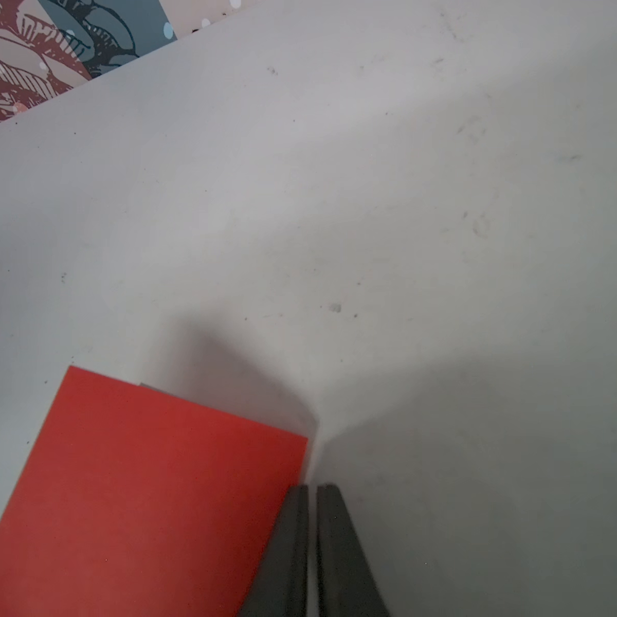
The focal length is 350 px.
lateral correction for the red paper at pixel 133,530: Left
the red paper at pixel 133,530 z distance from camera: 3.3 inches
